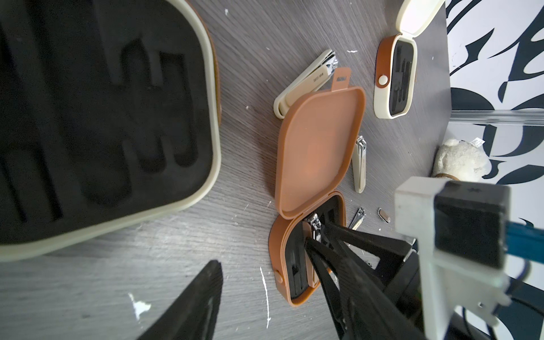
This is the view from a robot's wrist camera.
[request] What is the Euclidean distance from the gripper fingertips to the open cream case near (102, 118) in metres? Answer in JSON.
[reply] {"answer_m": 0.108}
[request] Tell me the sideways offset of the brown lid near (318, 148) relative to the end effector. [metres] Answer in JSON. Use signs: + is left.
[reply] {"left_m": -0.037}
[request] What is the projected distance from the fingertips to the brown lid near (318, 148) along the approach direction in metres? Answer in JSON.
[reply] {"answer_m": 0.092}
[request] How far is the brown lid near (318, 148) from the tool's pointing line, up or down, in the wrist camera image in metres? Answer in JSON. Use signs: + is down.
[reply] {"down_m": -0.025}
